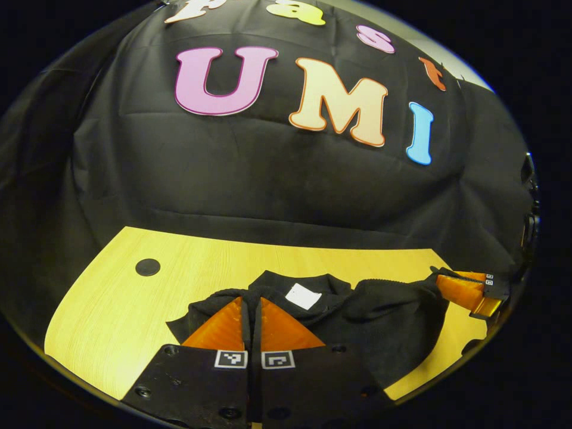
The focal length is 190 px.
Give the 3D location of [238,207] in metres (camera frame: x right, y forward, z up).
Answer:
(-0.145, 0.567, 0.026)

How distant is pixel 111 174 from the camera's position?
1.354 feet

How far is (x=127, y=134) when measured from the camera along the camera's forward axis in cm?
37.8

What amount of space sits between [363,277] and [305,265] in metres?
0.151

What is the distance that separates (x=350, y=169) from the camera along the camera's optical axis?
1.936 feet

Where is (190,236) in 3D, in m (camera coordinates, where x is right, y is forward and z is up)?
(-0.225, 0.404, -0.061)

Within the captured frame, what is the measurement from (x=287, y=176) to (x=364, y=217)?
0.356 meters

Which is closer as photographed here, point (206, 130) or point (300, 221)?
point (206, 130)

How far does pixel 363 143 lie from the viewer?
0.556m

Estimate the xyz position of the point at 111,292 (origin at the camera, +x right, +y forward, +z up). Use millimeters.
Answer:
(-279, 184, -149)

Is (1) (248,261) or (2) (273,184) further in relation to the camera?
(2) (273,184)

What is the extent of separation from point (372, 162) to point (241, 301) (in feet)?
2.100

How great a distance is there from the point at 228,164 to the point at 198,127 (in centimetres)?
15.4

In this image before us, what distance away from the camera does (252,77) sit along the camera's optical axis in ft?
1.311

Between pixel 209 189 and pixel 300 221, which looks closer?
pixel 209 189

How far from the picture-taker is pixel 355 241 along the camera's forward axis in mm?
733

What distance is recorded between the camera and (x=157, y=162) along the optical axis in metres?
0.447

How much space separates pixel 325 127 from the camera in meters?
0.512

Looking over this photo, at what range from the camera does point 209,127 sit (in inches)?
17.54

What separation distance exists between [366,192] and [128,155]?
2.680 feet

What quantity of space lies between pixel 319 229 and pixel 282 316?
57.6cm
